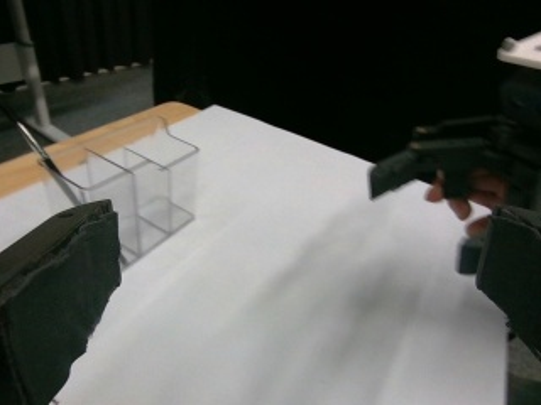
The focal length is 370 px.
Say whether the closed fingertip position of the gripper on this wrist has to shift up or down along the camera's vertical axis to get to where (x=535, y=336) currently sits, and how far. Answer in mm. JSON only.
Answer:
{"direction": "down", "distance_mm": 21}

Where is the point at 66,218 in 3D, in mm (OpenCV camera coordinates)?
(-45, 4, 79)

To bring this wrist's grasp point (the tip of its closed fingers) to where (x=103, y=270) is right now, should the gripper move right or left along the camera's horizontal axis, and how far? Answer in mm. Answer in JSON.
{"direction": "left", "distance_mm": 46}

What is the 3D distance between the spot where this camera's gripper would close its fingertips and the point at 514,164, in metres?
0.195

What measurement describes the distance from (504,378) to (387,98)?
39.12 inches

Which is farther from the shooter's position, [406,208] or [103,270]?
[406,208]

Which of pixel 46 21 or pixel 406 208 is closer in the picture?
pixel 406 208

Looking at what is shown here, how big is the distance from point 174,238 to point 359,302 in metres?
0.193

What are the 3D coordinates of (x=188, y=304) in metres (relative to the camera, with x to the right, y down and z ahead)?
(-0.071, 0.088, 0.314)

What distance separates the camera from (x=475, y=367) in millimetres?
309

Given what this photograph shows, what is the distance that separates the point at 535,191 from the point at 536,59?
0.245 feet

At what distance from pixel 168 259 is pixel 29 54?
155.1 cm

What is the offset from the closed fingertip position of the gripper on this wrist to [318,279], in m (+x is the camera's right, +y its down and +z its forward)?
(0.039, 0.069, 0.249)

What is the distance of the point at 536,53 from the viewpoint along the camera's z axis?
0.214m

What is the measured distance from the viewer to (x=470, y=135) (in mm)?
263

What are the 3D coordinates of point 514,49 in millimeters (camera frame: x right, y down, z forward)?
(147, -92, 222)

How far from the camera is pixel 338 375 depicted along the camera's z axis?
0.929 ft

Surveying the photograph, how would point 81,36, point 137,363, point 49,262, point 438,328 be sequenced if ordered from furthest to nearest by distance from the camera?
point 81,36 > point 438,328 > point 137,363 > point 49,262

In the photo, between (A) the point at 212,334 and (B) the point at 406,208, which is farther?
(B) the point at 406,208

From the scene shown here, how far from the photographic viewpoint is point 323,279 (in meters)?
0.363

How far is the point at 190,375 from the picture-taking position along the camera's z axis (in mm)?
264

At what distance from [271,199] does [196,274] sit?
0.495 feet

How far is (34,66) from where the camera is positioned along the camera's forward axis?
1486 mm

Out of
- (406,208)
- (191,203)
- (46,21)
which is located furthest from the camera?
(46,21)

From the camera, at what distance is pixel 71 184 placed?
0.261m

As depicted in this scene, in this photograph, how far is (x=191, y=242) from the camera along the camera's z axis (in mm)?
375

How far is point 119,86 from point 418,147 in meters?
2.305
